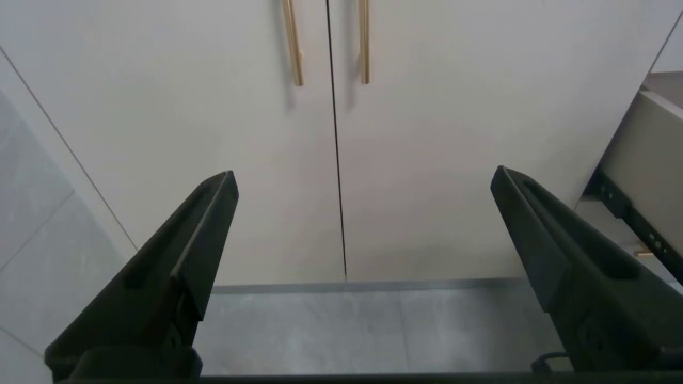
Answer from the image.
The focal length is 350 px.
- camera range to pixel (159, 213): 54.5 cm
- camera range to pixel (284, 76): 39.5 cm
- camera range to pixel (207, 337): 71.5 cm
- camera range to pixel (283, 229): 57.0 cm
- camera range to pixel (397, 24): 35.8 cm
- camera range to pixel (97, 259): 56.8 cm
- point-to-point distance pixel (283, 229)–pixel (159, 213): 19.3 cm
